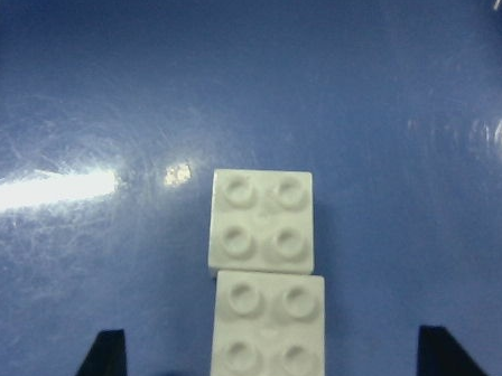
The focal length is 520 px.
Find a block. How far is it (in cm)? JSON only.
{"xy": [269, 316], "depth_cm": 15.1}
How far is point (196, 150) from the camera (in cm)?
19.2
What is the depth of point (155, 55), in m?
0.21
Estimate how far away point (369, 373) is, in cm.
16.3
